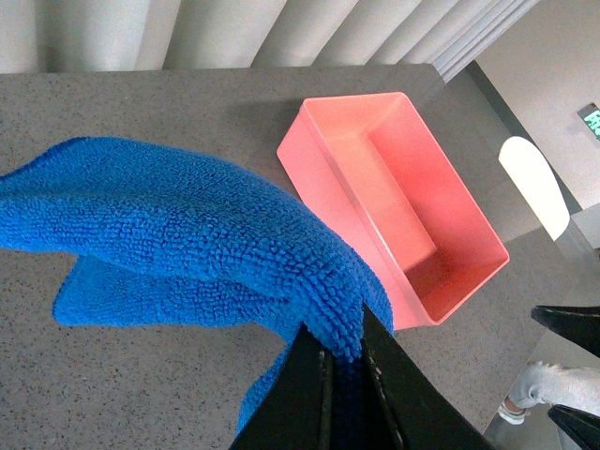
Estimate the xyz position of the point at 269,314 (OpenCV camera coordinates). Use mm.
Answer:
(-9, 24, 109)

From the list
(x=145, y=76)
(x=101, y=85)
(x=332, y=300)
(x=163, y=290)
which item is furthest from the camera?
(x=145, y=76)

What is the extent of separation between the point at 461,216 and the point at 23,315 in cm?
56.8

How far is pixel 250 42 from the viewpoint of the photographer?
0.54m

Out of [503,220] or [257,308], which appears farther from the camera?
[503,220]

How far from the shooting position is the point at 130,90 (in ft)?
1.61

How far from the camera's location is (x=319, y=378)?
0.222 feet

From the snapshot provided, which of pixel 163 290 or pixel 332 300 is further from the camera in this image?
pixel 163 290

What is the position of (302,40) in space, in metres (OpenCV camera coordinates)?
(0.003, -0.309, 0.605)

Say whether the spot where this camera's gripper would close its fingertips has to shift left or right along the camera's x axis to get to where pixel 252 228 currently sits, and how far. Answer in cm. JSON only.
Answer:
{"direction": "left", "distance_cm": 2.1}

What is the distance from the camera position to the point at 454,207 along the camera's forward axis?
1.936ft

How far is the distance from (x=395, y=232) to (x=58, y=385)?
1.556 ft

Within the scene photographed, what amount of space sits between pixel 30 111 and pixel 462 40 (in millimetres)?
886

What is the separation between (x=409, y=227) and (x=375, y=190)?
0.08m

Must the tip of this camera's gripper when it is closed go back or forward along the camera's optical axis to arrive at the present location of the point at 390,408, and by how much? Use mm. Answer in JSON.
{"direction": "back", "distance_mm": 38}

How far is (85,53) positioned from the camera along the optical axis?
451 mm

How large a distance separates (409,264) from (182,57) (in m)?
0.46

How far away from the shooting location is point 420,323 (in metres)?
0.43

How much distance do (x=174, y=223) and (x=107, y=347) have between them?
0.30 metres

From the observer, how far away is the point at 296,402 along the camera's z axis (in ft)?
0.21

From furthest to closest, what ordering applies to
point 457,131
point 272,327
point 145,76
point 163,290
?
point 457,131 → point 145,76 → point 163,290 → point 272,327

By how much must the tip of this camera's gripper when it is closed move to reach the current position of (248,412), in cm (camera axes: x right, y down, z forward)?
(-2.4, 3.3, 1.0)

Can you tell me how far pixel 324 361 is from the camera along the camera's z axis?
0.236 ft

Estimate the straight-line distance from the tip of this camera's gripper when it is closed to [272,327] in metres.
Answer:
0.02

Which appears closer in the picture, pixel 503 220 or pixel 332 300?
pixel 332 300

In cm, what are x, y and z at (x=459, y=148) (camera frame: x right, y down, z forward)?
(37.8, -19.5, 88.3)

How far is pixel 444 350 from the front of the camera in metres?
0.55
